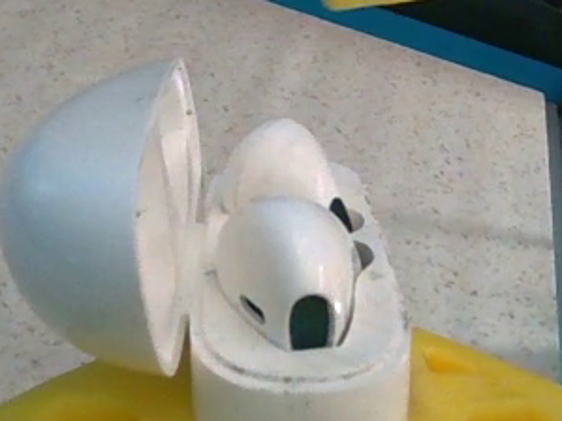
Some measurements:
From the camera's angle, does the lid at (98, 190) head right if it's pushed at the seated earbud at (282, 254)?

yes

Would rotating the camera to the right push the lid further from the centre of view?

yes

